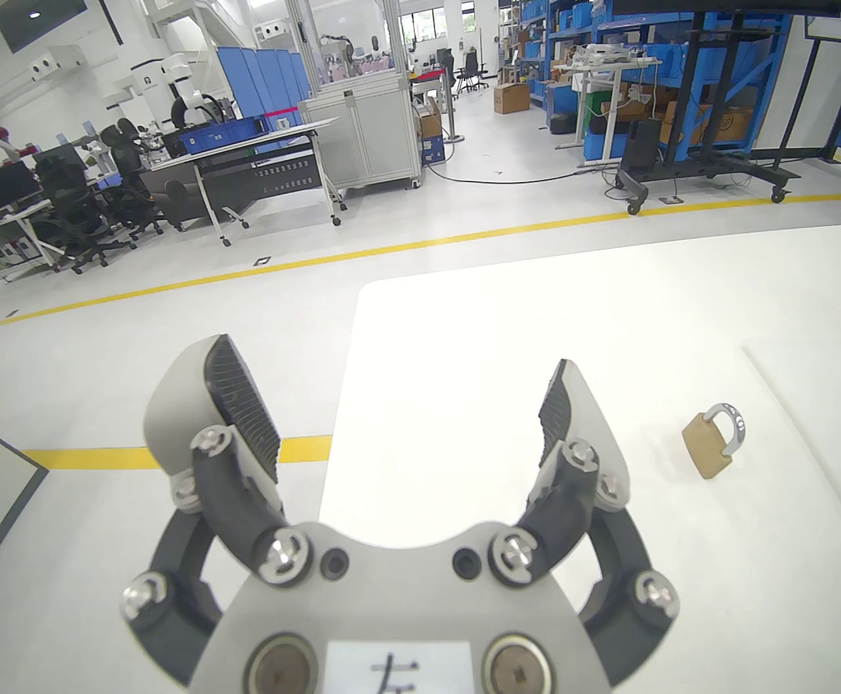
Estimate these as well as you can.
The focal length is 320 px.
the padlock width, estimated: 1.6 in
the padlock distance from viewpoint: 9.8 in
